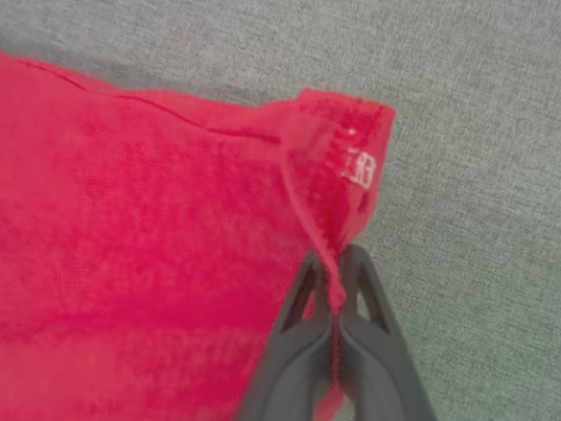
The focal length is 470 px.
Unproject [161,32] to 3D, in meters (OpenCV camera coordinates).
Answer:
(-0.044, -0.067, 0.179)

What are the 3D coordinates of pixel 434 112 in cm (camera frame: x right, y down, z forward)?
(5.4, -3.4, 16.0)

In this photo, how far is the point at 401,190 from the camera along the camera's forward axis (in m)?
0.157

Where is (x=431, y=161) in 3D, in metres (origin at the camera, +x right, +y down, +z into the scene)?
(0.051, -0.017, 0.158)

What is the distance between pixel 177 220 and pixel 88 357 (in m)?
0.048

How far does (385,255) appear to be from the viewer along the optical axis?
0.154m

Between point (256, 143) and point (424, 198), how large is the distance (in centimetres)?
5.8

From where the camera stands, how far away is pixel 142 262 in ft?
0.509

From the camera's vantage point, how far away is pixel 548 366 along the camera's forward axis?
14.3cm

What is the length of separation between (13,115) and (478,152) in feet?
0.519

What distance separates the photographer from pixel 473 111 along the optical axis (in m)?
0.159

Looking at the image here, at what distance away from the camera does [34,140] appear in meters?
0.166

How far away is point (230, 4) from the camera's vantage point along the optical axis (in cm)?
17.8

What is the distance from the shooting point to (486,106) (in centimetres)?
15.8

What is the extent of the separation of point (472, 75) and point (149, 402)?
0.149 metres

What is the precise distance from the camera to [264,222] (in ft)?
0.491

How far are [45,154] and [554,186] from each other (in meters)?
0.170
